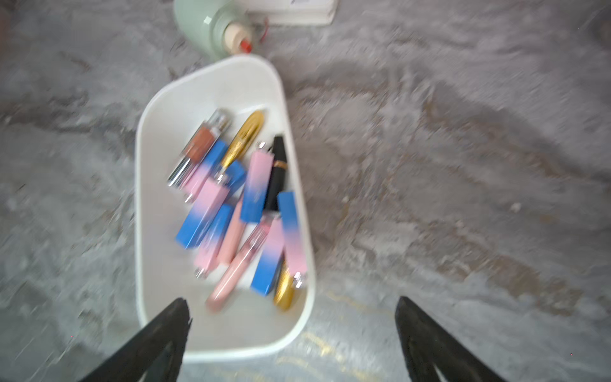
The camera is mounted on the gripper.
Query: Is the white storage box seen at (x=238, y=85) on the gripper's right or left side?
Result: left
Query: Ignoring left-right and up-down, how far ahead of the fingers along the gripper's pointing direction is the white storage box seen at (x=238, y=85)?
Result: 0.201 metres
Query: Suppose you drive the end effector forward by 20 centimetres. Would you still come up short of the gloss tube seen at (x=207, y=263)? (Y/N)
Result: N
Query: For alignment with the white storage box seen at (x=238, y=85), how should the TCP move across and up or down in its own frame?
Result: left 0.065 metres, then up 0.077 metres
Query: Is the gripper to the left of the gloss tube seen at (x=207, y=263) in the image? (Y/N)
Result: N
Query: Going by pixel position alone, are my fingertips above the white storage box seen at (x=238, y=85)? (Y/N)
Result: N
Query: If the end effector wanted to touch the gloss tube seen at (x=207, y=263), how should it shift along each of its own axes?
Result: left 0.098 metres, then down 0.087 metres, then forward 0.114 metres
